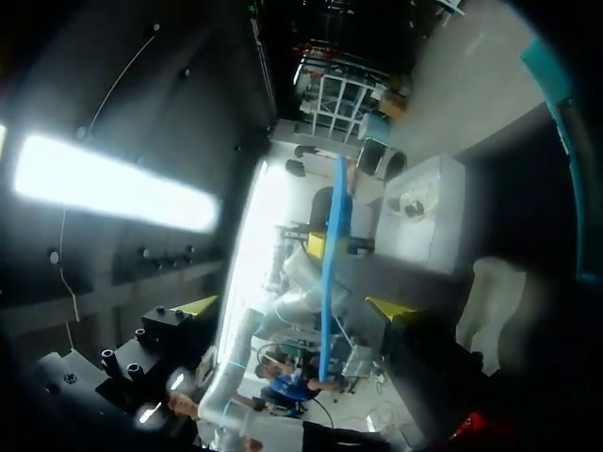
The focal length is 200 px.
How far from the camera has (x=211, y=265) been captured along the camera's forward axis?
4356 mm

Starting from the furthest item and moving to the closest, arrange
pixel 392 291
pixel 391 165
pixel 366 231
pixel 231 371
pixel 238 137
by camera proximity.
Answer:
pixel 238 137 > pixel 391 165 > pixel 366 231 > pixel 392 291 > pixel 231 371

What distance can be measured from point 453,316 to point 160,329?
0.512 metres

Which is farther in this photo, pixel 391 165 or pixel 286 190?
pixel 286 190

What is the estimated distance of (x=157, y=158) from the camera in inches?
85.33

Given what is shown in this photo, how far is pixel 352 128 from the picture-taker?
4.104 metres

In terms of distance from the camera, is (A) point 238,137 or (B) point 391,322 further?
(A) point 238,137

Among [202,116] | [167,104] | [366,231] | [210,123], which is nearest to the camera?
[366,231]

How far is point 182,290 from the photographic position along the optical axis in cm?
375.8

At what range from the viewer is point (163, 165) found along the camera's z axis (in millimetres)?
2343

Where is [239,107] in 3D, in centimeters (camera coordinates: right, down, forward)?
(-121.6, -261.1, 367.7)

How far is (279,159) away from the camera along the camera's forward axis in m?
4.834

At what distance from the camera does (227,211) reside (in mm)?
4845

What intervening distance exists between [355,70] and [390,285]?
3159mm

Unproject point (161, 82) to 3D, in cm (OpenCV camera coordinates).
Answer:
(-171.0, -185.0, 159.1)

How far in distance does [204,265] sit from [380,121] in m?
4.585

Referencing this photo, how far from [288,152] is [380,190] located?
8.954ft

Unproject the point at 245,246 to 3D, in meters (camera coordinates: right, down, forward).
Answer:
(-1.226, 0.471, 4.774)

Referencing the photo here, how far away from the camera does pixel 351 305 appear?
1.055 metres

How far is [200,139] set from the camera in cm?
298.2

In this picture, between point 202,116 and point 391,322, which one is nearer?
point 391,322

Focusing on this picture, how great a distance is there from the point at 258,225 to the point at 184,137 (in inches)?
108.50

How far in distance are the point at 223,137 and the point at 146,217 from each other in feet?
10.001
